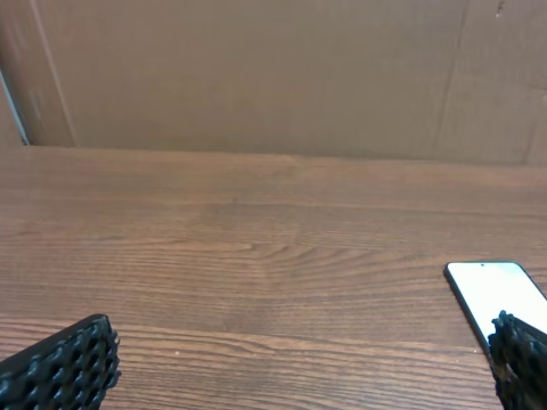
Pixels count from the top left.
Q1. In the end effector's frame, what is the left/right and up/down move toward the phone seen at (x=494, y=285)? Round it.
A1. Move 18 cm to the right and 14 cm down.

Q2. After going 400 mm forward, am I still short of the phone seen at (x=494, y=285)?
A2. No.

